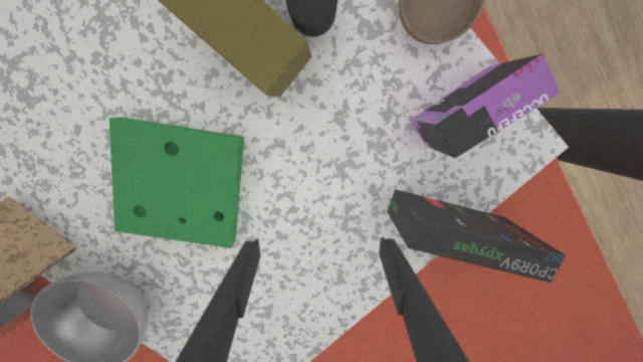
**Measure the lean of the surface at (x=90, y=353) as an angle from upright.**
approximately 17 deg

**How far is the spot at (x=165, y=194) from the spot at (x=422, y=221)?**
approximately 19.3 centimeters

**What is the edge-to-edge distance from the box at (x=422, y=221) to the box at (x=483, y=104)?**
approximately 4.0 centimeters

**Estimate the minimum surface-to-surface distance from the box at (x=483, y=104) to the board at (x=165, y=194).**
approximately 13.0 centimeters

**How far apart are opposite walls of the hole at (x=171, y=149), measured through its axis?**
approximately 1.1 centimeters

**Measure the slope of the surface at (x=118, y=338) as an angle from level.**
approximately 51 deg

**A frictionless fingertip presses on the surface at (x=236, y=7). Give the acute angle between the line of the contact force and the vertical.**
approximately 0 deg

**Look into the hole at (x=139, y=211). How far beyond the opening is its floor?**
approximately 0.6 centimeters

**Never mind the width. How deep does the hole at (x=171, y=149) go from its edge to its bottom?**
approximately 0.8 centimeters

